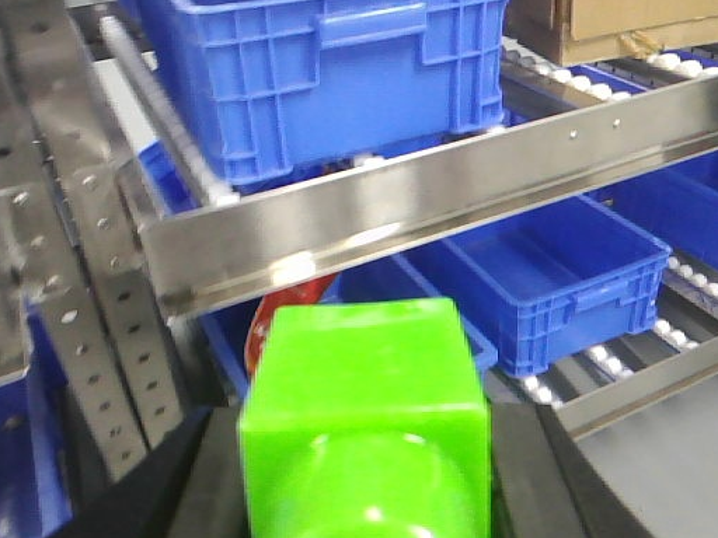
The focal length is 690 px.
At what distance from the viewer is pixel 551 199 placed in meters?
0.75

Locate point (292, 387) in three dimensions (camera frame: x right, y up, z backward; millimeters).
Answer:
(-9, -17, -99)

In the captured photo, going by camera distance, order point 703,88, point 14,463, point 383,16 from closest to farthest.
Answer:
point 383,16, point 703,88, point 14,463

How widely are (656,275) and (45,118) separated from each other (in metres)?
1.00

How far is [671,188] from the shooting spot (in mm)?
1452

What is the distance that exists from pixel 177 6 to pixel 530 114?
436 millimetres

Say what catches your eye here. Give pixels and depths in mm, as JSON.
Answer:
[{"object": "green block", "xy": [356, 370], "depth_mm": 102}, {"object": "steel rail", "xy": [490, 173], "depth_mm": 691}]

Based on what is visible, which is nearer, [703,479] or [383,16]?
[383,16]

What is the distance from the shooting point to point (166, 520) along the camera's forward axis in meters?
0.09

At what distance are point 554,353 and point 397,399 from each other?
1153mm

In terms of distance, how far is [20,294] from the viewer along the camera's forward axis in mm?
673

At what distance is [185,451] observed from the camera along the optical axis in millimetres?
101

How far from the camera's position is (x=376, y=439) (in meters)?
0.09

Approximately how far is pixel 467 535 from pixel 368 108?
2.058 feet

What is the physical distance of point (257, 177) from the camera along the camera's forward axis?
0.67 m

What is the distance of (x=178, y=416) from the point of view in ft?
2.87

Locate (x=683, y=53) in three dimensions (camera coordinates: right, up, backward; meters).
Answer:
(0.452, 0.300, -0.966)

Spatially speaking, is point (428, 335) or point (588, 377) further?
point (588, 377)
